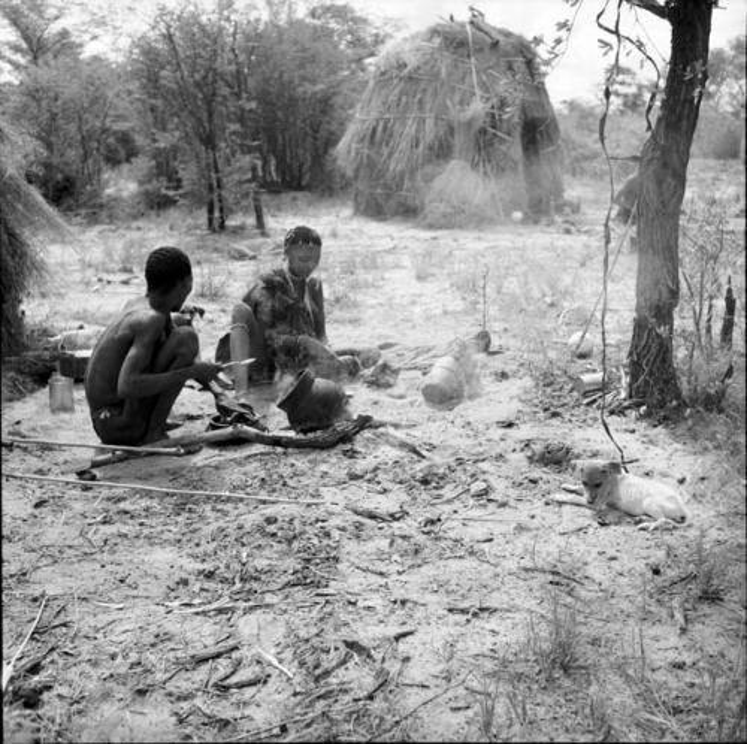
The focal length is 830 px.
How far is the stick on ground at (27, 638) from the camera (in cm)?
233.1
